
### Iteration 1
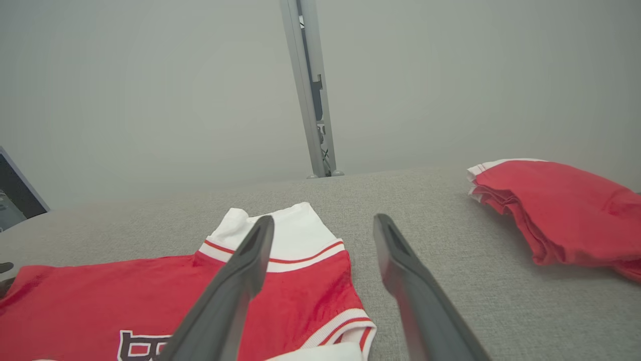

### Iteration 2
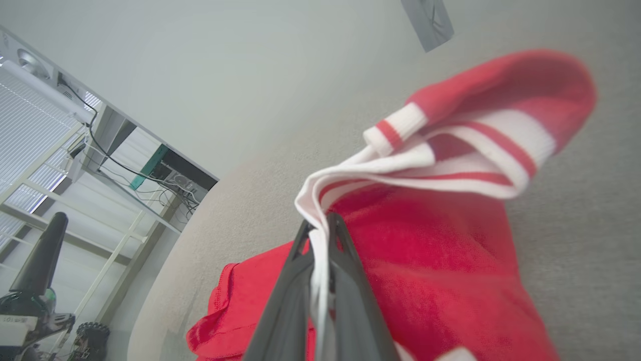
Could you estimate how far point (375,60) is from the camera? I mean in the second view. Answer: The depth is 0.629 m.
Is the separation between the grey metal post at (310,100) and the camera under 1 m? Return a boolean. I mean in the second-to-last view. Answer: true

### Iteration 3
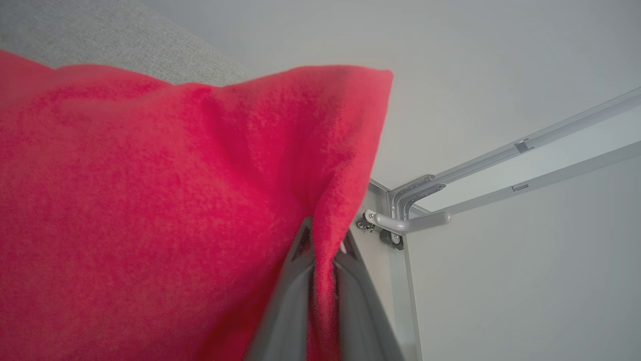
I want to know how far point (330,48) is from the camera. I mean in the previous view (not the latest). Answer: 0.627 m from the camera.

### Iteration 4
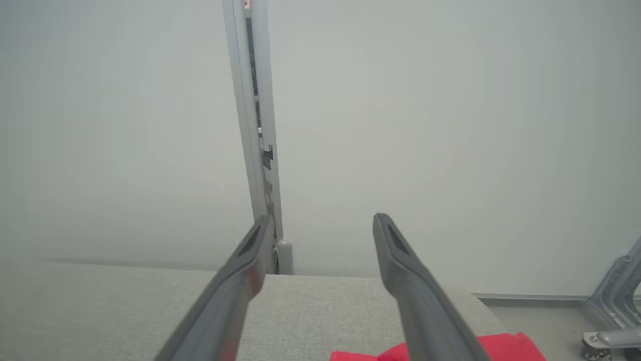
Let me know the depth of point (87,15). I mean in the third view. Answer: Looks like 0.166 m.

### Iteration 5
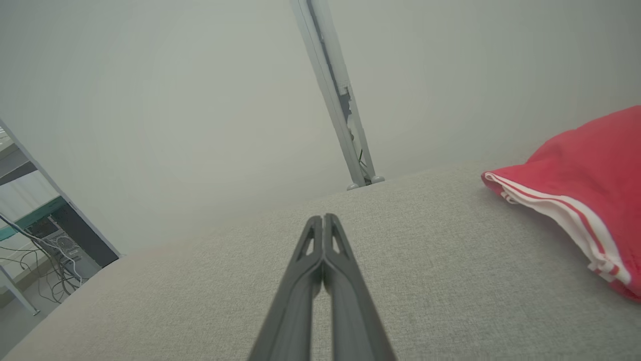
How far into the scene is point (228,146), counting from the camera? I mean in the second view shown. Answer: Close to 0.958 m.
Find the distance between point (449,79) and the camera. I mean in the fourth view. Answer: 0.482 m from the camera.
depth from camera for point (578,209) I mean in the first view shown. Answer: Roughly 0.217 m from the viewpoint.
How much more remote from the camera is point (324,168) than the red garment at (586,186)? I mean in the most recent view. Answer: Looks like 0.529 m.
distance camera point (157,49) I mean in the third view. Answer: The depth is 0.194 m.
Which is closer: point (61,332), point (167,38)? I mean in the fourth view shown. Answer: Point (61,332), by the look of it.
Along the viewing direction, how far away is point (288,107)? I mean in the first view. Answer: It's about 0.652 m away.
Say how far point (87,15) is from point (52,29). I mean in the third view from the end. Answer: ~0.029 m
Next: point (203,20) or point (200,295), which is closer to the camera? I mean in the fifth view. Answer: Point (200,295).
